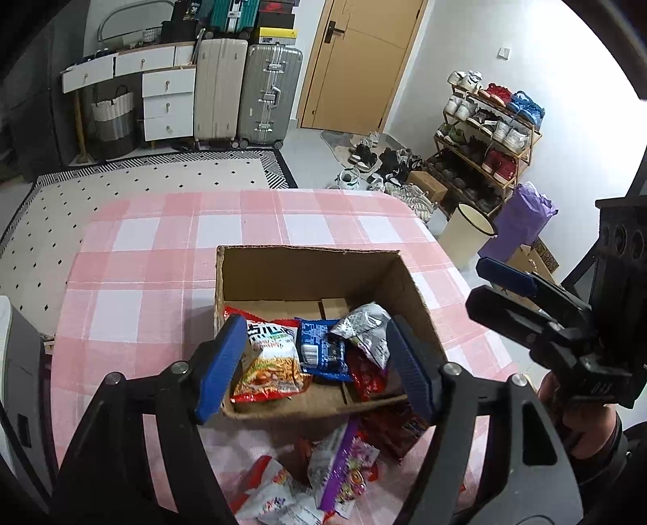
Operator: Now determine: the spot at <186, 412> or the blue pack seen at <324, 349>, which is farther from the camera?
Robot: The farther one is the blue pack seen at <324, 349>.
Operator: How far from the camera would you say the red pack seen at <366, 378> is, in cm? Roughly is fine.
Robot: It's about 30 cm away.
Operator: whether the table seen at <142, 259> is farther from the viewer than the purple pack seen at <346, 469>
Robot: yes
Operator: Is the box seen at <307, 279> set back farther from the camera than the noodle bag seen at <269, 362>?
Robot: yes
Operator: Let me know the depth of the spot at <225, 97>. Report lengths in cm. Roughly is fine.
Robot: Roughly 161 cm.
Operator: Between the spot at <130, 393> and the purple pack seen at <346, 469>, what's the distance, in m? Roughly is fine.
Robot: 0.20 m or so.
